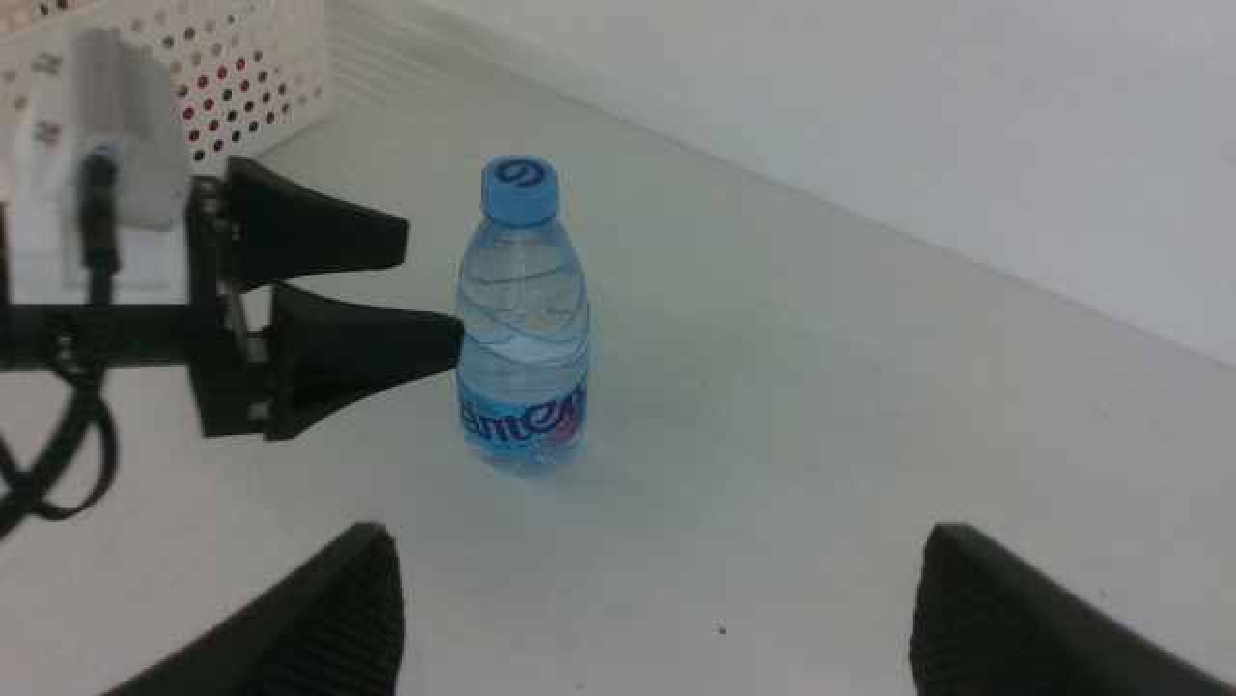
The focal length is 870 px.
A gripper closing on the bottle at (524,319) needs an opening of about 0.061 m.
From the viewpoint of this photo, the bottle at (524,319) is 0.384 m away.
